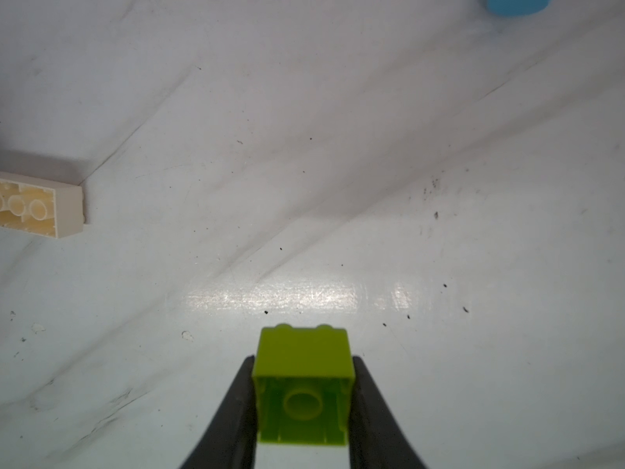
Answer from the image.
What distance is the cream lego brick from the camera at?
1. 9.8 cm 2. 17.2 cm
2. 17.2 cm
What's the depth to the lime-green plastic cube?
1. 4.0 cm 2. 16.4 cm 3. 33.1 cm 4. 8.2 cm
4. 8.2 cm
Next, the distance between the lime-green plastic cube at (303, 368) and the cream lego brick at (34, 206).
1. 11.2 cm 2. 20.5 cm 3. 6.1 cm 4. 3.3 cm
2. 20.5 cm
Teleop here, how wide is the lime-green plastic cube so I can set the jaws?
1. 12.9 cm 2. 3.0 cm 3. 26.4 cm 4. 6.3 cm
2. 3.0 cm
